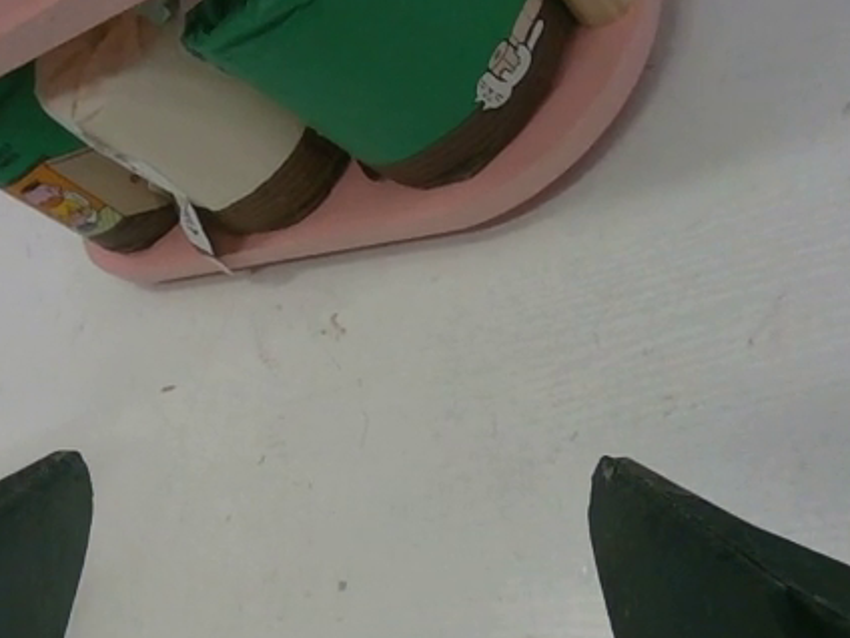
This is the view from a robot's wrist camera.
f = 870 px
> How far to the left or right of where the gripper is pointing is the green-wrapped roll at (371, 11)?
9 millimeters to the right
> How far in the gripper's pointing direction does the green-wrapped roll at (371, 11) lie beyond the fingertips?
204 millimeters
